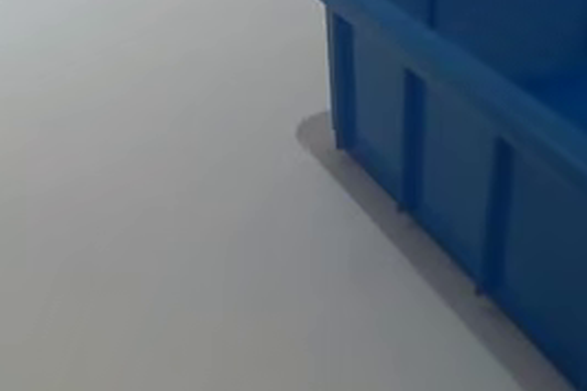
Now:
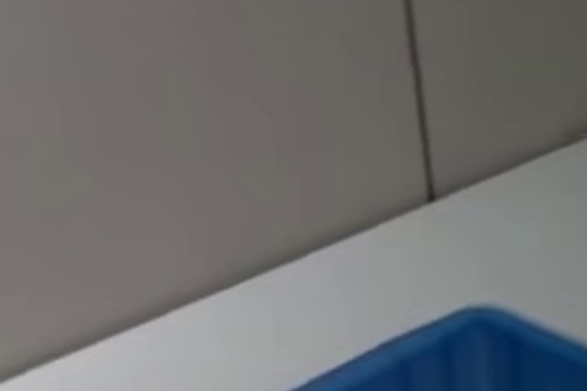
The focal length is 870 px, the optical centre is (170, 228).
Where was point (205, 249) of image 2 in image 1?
out of view
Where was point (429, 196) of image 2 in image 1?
out of view
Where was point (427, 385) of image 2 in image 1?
out of view
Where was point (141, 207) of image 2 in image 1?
out of view
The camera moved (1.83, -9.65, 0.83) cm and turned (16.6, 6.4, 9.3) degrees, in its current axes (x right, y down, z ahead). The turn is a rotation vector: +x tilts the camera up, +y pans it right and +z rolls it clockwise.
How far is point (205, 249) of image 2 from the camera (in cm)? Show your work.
In image 1: out of view, so can't triangulate
Estimated depth ≈ 58.0 cm
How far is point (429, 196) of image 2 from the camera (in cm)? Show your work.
In image 1: out of view, so can't triangulate
Estimated depth ≈ 65.8 cm
